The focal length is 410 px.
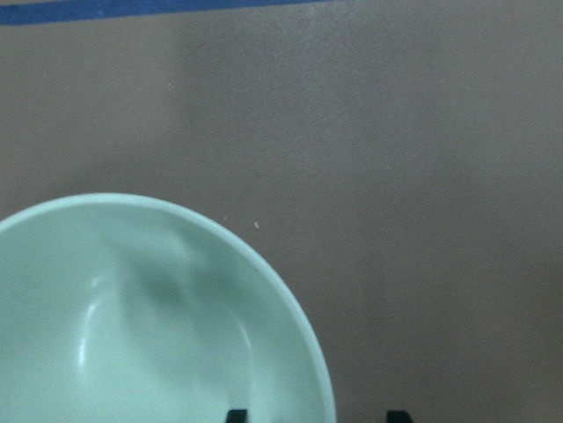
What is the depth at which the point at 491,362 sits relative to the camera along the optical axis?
0.164m

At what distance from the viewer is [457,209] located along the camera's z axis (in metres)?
0.168

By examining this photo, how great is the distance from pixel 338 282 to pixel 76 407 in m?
0.118

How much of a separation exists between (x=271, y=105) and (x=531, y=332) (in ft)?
0.466

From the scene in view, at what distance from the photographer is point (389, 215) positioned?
0.170 metres

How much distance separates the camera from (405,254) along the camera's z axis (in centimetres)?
16.9

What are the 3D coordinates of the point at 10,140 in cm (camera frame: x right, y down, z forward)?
(-12.3, -3.1, 18.4)

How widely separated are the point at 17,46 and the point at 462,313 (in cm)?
22.8

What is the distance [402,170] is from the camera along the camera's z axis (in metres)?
0.170

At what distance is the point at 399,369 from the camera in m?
0.166

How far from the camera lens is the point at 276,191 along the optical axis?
174 millimetres

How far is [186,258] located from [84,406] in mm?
74

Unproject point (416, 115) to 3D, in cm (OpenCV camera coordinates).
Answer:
(5.6, -4.0, 17.1)

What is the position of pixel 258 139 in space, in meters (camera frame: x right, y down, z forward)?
(-0.011, -0.030, 0.175)

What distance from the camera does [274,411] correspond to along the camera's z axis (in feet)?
0.513

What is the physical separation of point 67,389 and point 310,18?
0.185 meters

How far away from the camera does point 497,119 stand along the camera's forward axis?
0.169 meters

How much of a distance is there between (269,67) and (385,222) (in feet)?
0.273
